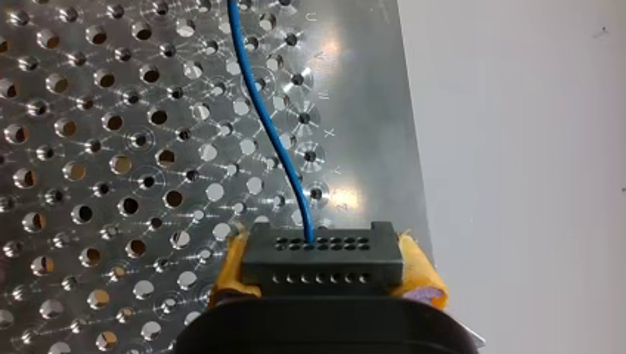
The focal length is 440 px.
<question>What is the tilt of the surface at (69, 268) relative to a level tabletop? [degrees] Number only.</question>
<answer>4</answer>
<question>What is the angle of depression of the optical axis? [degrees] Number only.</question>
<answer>77</answer>
